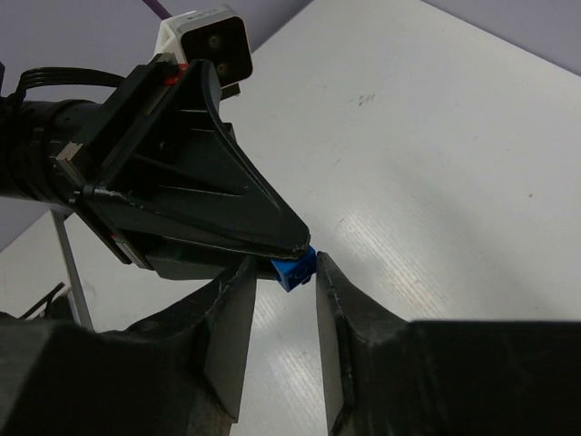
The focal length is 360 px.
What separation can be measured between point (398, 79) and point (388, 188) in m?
0.169

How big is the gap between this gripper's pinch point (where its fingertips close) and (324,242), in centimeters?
29.5

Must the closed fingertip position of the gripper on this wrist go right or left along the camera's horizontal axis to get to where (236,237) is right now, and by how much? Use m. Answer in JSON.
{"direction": "left", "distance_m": 0.018}

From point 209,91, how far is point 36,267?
0.625 metres

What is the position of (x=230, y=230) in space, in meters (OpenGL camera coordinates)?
(-0.026, -0.005, -0.139)

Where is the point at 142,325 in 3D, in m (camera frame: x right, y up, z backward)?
(-0.033, -0.023, -0.074)

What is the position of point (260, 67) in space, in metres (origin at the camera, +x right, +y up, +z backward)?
(-0.065, 0.256, -0.612)

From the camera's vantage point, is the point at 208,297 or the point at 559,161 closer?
the point at 208,297

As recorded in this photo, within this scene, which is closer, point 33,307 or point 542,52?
point 542,52

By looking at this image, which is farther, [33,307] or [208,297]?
[33,307]

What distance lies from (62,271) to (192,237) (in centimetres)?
57.6

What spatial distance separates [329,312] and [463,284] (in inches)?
12.79

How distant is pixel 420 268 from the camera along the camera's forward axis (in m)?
0.387

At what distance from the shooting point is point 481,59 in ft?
1.497

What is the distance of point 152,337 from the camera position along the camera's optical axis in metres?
0.063

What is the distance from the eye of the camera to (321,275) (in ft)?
0.378

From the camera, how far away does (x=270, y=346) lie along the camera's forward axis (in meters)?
0.415

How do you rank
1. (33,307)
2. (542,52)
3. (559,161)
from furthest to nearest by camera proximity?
1. (33,307)
2. (542,52)
3. (559,161)

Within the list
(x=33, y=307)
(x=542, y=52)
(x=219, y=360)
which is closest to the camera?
(x=219, y=360)

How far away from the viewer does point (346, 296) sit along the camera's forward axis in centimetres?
9.5

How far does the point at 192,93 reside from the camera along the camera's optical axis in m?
0.178

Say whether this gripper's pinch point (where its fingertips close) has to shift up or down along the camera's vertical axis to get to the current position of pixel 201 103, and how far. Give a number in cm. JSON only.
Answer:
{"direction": "up", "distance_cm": 7.5}

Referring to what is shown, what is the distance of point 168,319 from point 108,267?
561 mm

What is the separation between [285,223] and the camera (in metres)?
0.140

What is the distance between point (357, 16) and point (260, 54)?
173mm

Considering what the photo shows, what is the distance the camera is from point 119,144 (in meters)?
0.149

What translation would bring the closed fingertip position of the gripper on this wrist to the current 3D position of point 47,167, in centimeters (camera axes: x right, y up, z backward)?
(-11.7, 4.2, -2.3)
